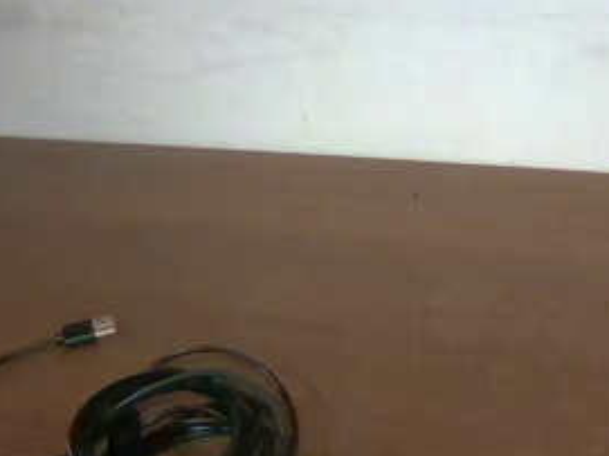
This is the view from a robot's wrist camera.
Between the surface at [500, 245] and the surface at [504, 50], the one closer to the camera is the surface at [500, 245].
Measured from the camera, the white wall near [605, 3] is 533 mm away.
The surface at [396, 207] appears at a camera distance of 570 mm.
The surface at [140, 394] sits 358 mm from the camera.
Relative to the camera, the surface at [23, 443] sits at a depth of 383 mm.
